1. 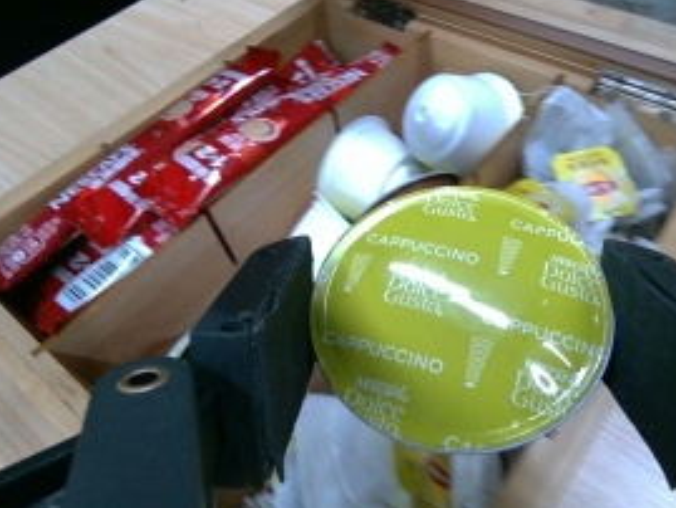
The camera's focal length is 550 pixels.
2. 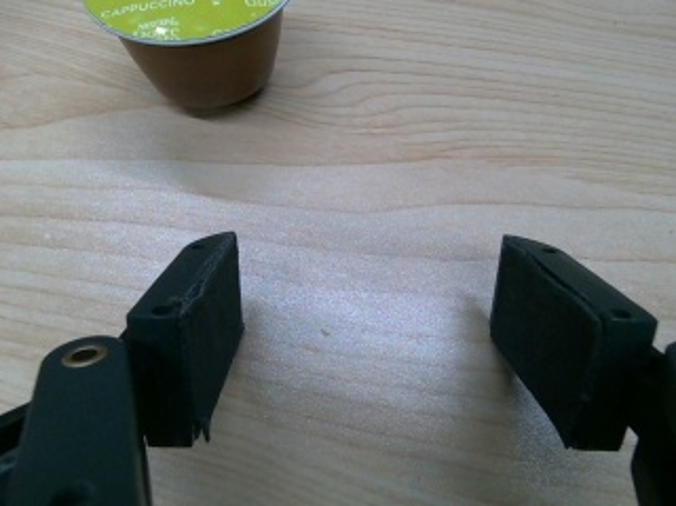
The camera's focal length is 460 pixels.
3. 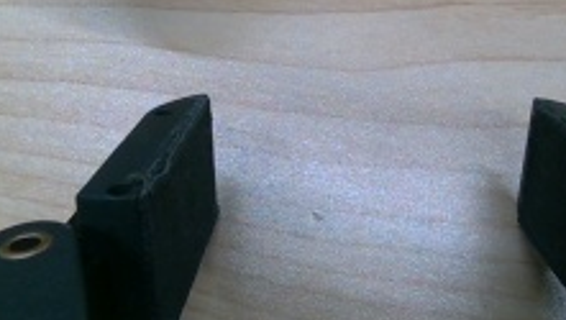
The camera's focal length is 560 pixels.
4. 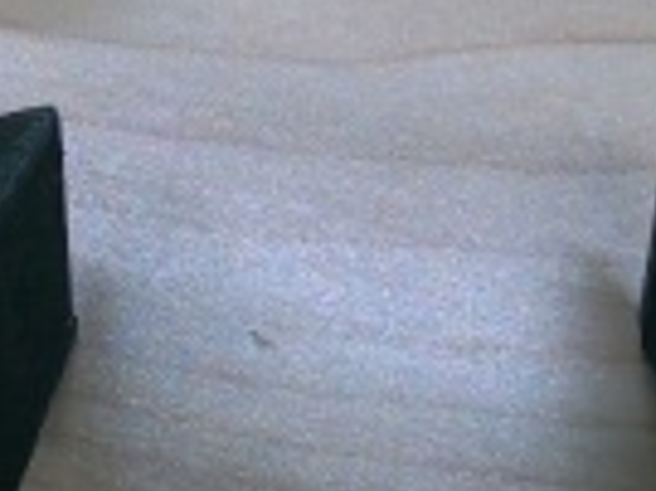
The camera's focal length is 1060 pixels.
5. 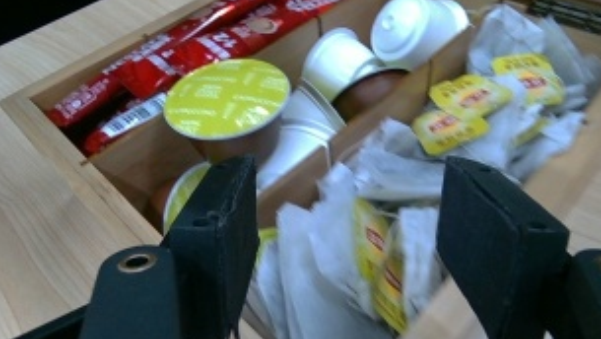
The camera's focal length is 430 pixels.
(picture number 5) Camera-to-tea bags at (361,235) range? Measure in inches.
5.5 in

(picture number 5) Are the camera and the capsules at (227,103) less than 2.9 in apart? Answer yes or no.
No

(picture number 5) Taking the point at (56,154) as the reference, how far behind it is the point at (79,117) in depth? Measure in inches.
1.1 in

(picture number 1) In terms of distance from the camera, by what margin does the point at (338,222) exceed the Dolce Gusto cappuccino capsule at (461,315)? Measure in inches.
5.6 in

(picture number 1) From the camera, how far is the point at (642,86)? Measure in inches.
7.9 in

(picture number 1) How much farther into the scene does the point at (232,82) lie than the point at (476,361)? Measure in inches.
6.8 in

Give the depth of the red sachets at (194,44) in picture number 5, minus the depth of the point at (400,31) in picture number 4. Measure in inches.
3.5 in

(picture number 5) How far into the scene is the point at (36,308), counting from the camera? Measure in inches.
8.6 in

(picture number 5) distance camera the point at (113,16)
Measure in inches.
16.9 in

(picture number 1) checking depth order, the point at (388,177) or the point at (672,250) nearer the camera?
The point at (672,250)

